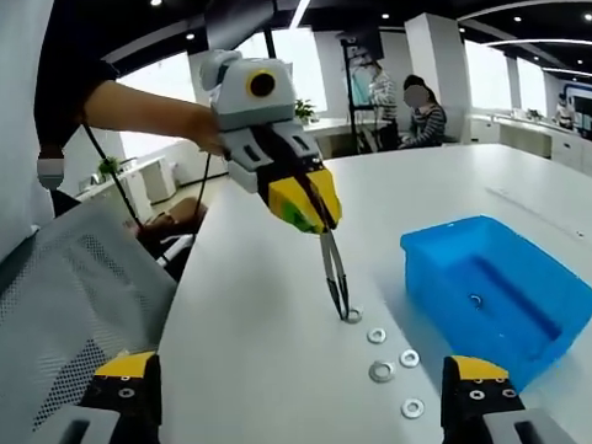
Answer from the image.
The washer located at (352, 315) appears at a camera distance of 21.3 cm.
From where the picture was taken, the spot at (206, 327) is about 22.6 cm away.
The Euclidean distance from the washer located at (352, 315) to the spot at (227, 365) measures 11.6 cm.
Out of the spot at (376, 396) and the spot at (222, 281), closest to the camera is the spot at (376, 396).
